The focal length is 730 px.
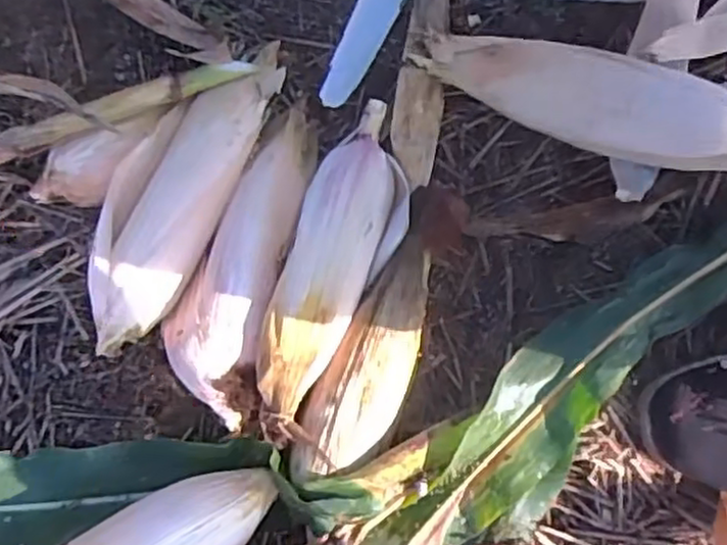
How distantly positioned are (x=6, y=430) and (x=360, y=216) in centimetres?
30.8

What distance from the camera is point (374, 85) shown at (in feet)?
2.015

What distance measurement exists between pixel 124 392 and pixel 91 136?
19.3 centimetres

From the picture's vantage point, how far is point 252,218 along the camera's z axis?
0.533 m

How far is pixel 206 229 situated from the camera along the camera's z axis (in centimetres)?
55.8

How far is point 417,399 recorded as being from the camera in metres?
0.563

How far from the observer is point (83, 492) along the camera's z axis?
0.537 metres

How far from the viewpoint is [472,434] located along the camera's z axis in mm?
511

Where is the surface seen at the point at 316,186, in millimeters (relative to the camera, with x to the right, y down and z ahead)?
(-35, -65, 550)

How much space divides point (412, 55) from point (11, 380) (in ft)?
1.300

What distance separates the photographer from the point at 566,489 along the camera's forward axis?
21.41 inches

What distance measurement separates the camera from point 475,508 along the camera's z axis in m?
0.526

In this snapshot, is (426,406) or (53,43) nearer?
(426,406)

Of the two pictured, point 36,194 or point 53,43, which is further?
point 53,43

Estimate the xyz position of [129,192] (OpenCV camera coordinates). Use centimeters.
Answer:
(-17.6, -6.0, 55.6)

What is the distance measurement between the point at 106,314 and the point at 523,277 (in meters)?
0.317

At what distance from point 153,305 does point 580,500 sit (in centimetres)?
35.2

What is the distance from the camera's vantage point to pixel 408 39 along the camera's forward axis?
595 mm

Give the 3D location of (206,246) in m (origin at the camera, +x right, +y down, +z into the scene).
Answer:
(-0.120, -0.020, 0.568)

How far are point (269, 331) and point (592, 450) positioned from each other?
25.5 centimetres

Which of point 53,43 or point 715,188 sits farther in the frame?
point 53,43
